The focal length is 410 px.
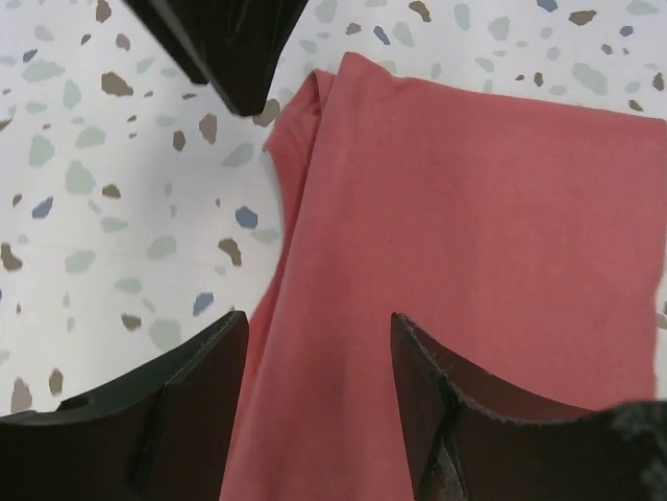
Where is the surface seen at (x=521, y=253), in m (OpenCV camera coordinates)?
(0.101, 0.000, 0.226)

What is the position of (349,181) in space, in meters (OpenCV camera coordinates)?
(0.005, -0.041, 0.228)

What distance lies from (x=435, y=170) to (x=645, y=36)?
186mm

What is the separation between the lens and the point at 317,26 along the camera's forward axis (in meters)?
0.274

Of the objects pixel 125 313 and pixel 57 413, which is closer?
pixel 57 413

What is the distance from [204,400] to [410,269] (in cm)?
14.4

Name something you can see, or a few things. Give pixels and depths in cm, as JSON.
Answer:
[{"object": "pink cloth", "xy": [468, 198], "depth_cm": 23.3}]

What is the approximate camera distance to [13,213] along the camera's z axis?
0.812 feet

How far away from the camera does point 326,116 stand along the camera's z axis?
236mm

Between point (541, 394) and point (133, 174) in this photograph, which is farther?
point (133, 174)

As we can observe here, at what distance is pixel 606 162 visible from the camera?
0.229 m

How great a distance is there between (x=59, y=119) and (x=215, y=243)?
135 mm

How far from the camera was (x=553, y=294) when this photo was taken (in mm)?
220

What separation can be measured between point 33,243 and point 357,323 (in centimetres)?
20.2

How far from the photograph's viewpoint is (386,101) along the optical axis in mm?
240

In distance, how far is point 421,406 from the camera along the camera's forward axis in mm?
96

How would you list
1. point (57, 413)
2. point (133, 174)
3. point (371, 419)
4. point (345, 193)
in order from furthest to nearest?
point (133, 174)
point (345, 193)
point (371, 419)
point (57, 413)

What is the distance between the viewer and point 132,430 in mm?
64
